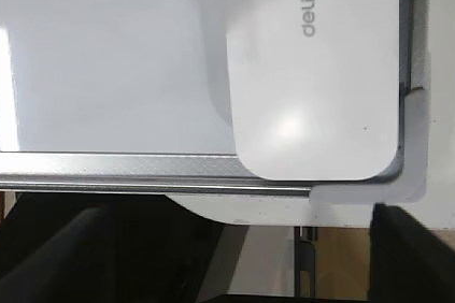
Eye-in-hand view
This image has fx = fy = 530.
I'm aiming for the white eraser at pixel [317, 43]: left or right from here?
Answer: From what I can see, right.
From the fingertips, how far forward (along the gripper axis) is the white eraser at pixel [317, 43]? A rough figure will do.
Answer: That'd be 0.08 m.
